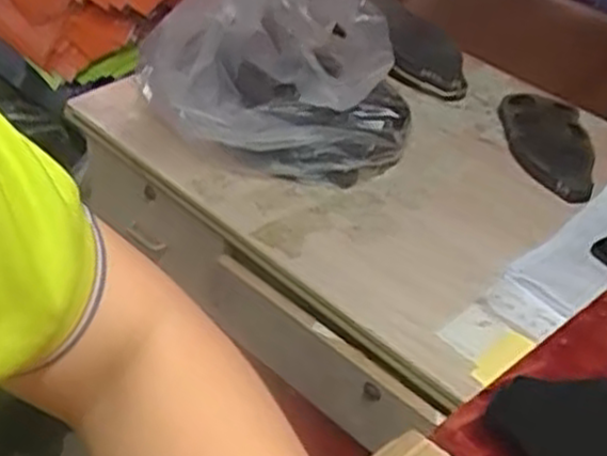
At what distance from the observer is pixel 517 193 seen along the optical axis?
1.046 meters

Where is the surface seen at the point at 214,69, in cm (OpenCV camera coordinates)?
(-10.8, -19.3, 100.5)

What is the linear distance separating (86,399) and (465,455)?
0.260m

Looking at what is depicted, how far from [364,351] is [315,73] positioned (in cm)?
35.4

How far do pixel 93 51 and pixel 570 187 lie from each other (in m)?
1.030

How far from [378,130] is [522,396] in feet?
1.841

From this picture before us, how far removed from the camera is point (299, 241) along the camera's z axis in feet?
3.043

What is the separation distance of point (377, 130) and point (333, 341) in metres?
0.285

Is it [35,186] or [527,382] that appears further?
[527,382]

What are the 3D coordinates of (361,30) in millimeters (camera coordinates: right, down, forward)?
(75, -257, 1067)

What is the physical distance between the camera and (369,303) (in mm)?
857

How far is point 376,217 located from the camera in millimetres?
990

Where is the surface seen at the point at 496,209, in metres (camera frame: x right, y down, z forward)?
(0.239, -0.022, 1.018)

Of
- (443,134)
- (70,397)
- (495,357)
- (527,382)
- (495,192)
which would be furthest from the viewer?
(443,134)

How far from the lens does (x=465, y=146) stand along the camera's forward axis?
1.145 meters

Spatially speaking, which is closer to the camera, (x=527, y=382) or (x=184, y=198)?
(x=527, y=382)

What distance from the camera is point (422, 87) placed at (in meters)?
1.196

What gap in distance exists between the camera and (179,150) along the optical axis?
1.103 m

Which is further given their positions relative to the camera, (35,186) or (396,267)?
(396,267)

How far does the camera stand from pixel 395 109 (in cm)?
103.1

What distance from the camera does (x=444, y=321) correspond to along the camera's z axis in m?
0.858

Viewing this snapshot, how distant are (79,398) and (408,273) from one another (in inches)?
23.37

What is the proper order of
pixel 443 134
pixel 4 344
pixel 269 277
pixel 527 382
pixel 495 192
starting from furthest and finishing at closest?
1. pixel 443 134
2. pixel 495 192
3. pixel 269 277
4. pixel 527 382
5. pixel 4 344
